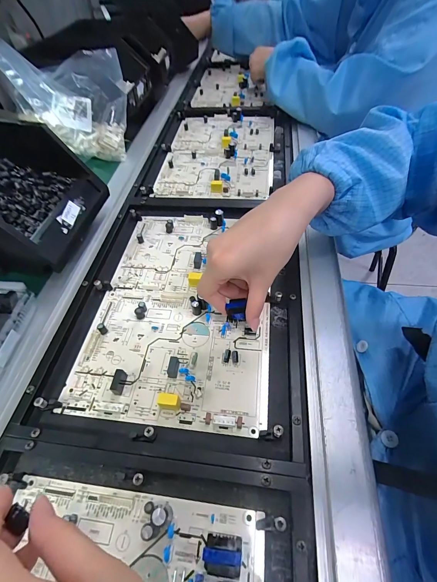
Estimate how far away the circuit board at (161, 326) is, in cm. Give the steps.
Endpoints: (161, 216), (161, 426)
True span ≈ 25.0 cm
Span in pixels = 426 - 216 = 210 px
Focal length ≈ 290 px
Depth = focal length * true span / span in pixels = 290 * 25.0 / 210 = 34.5 cm
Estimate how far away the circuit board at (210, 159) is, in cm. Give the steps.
Endpoints: (156, 177), (273, 177)
True span ≈ 22.0 cm
Span in pixels = 273 - 156 = 117 px
Depth = focal length * true span / span in pixels = 290 * 22.0 / 117 = 54.5 cm
